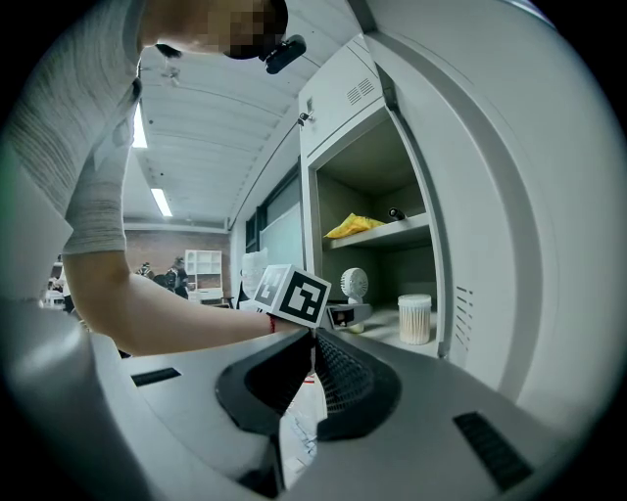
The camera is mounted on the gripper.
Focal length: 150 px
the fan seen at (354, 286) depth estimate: 0.281m
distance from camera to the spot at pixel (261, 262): 1.410m
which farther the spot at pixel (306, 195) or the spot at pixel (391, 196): the spot at pixel (391, 196)
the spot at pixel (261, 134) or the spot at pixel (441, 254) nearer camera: the spot at pixel (441, 254)
